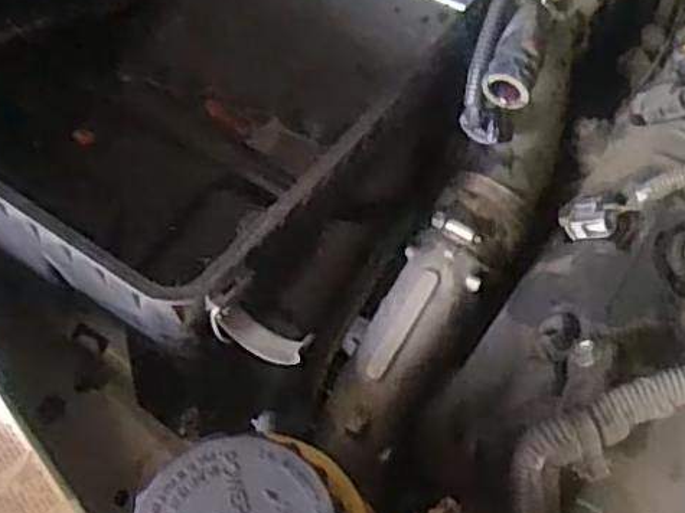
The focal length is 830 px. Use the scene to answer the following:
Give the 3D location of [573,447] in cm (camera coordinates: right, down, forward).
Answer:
(9.0, 7.5, 31.8)

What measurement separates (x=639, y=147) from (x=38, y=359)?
0.403 m

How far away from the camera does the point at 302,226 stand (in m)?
0.540

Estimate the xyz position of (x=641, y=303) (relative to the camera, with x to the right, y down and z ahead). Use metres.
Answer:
(0.153, 0.024, 0.416)

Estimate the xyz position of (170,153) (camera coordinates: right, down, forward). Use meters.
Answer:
(-0.109, -0.066, 0.546)

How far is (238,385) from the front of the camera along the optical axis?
20.11 inches

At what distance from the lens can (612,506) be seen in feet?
1.081

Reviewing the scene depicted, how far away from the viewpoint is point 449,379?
0.475 meters

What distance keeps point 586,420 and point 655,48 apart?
325mm

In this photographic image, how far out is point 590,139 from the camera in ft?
1.686

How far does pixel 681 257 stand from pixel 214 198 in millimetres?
278

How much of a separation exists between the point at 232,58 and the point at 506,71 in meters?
0.236

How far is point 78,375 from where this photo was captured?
578mm

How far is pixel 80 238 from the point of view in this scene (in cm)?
37.6

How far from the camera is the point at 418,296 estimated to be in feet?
1.543

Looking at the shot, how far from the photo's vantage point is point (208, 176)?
1.758 feet
